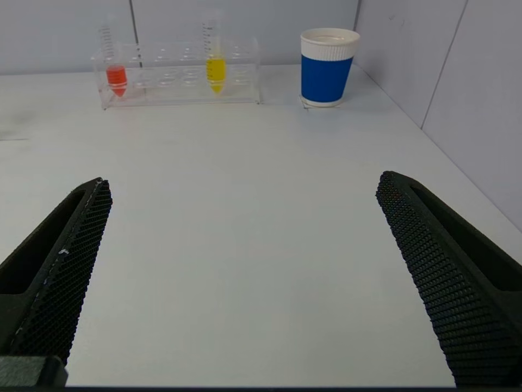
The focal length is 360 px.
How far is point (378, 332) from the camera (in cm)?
23.3
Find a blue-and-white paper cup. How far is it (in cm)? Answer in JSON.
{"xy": [329, 44], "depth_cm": 44.4}
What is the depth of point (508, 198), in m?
0.318
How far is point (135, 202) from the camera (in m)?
0.351
